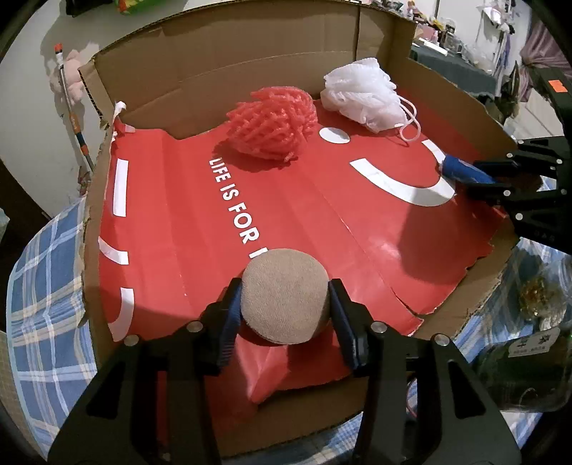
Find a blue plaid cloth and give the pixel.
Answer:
[43, 304]

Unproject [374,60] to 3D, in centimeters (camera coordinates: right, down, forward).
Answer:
(10.1, -18.8, 17.9)

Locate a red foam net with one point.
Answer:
[274, 123]

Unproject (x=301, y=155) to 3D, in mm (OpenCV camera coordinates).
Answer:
(15, -65, 190)

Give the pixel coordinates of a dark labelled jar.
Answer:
(526, 361)

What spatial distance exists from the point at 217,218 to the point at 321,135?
0.427 feet

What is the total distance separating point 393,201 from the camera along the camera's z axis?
6.40 inches

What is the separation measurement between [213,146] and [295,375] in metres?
0.206

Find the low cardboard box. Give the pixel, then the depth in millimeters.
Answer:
(215, 61), 159 millimeters

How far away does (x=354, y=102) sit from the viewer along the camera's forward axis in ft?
0.598

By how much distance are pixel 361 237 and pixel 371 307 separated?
0.161ft

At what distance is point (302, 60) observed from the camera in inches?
7.65

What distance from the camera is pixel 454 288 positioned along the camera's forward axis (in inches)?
4.49

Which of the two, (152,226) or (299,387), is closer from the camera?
(299,387)

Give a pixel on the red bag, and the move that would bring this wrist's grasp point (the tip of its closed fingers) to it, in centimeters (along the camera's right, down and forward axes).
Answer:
(172,215), offset (-7.9, -4.4, 1.2)

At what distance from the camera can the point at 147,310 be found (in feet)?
0.319

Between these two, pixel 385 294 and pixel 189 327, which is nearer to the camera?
pixel 189 327

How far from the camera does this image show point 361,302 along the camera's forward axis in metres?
0.123

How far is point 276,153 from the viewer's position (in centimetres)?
16.9

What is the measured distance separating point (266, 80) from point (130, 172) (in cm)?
16.7

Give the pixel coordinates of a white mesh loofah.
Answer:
(361, 93)

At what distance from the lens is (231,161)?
19.0cm
